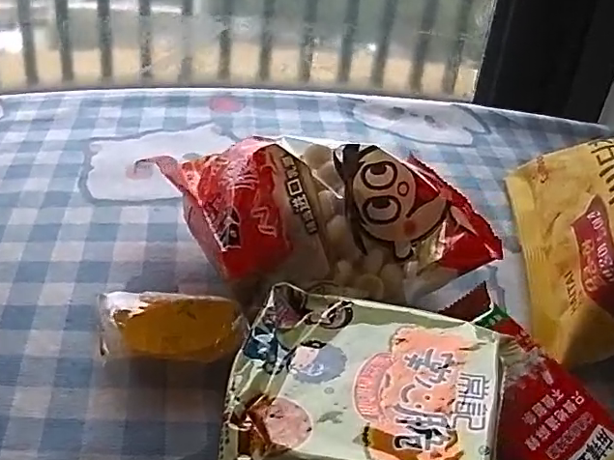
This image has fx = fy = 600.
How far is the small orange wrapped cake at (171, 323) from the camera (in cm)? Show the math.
Physical size ≈ 2.6 cm
Edge pixels: (170, 362), (173, 293)
Size in pixels = sqrt((173 - 170)^2 + (362 - 293)^2) = 69 px
Depth = focal length * physical size / size in pixels = 600 * 2.6 / 69 = 22.6 cm
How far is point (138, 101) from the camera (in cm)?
38.4
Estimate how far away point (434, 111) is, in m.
0.395
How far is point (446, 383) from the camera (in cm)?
18.1
